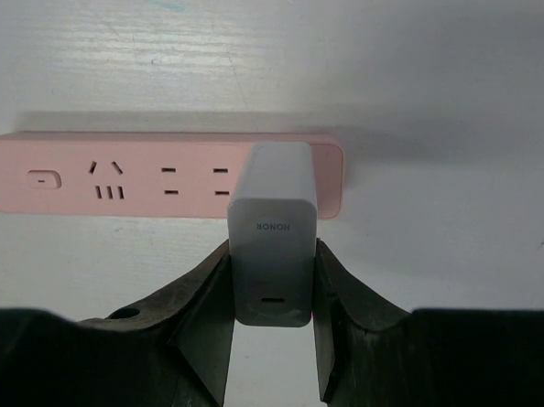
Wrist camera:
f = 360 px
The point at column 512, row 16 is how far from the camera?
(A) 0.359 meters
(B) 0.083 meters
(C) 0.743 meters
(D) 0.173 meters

D

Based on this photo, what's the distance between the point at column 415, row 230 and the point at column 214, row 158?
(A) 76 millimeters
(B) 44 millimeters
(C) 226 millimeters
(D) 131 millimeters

D

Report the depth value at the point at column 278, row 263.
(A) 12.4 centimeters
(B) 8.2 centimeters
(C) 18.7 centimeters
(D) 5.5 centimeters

A

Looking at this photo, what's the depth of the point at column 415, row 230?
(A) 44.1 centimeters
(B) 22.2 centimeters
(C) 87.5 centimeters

B

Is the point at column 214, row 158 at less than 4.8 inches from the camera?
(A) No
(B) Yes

A

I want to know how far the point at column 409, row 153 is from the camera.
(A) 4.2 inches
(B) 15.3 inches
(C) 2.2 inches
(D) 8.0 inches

D

